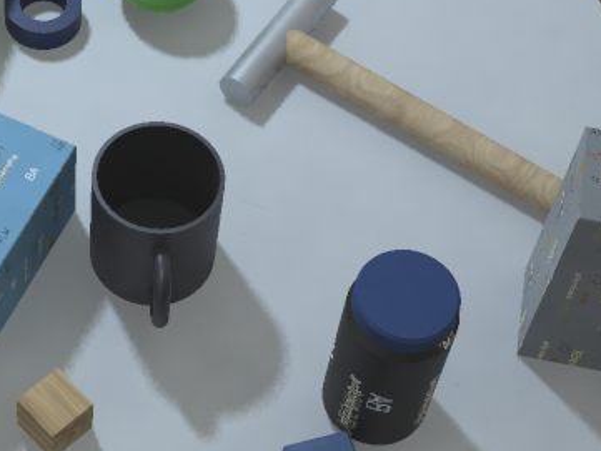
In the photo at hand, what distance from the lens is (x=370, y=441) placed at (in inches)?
43.36

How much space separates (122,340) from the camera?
3.705 ft

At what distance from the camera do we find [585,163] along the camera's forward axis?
1036mm

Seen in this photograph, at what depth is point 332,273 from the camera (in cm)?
117.1

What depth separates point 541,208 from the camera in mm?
1201

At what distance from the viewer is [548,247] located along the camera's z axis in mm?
1105

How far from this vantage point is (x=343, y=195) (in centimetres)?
120.3
